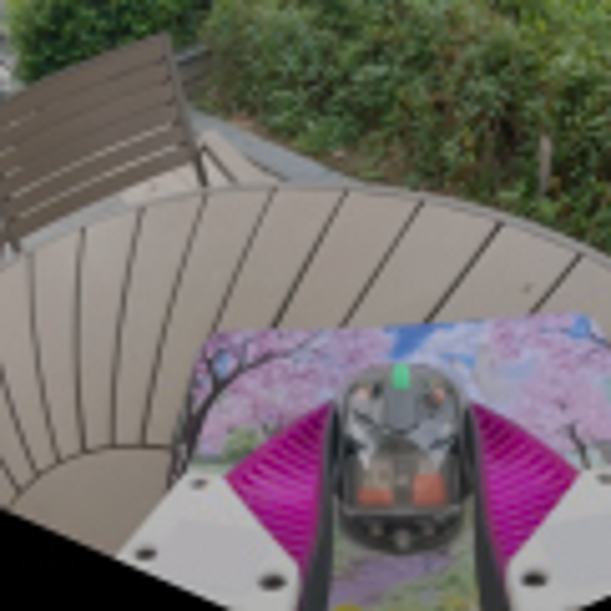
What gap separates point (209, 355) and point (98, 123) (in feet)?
2.461

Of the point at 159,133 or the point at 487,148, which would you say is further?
the point at 487,148

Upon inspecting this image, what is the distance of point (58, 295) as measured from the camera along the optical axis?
0.364 meters

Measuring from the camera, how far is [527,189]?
1.423 meters

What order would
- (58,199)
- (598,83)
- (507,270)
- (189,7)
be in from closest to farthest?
(507,270) → (58,199) → (598,83) → (189,7)

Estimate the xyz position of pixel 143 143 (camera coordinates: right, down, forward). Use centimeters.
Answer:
(-35.7, -32.0, 84.8)

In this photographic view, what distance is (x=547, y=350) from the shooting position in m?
0.246

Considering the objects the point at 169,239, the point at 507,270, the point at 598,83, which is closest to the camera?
the point at 507,270

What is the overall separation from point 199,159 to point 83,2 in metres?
2.631

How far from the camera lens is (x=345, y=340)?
0.921ft

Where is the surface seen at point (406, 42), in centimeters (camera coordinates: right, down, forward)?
(39.8, -113.6, 164.1)

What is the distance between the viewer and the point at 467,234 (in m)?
0.339

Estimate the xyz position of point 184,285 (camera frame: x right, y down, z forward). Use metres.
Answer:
(-0.099, -0.014, 0.348)

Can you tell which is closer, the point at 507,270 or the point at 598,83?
the point at 507,270

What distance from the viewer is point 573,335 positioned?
0.248 meters

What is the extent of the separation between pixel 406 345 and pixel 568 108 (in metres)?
1.398

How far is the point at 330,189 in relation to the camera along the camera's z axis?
0.413 metres

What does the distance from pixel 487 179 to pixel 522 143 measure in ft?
0.659

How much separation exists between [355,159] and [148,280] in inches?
71.72

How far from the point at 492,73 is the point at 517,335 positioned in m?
1.540

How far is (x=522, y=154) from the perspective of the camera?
4.600ft

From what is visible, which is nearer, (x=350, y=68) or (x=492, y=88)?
(x=492, y=88)

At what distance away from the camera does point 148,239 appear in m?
0.400
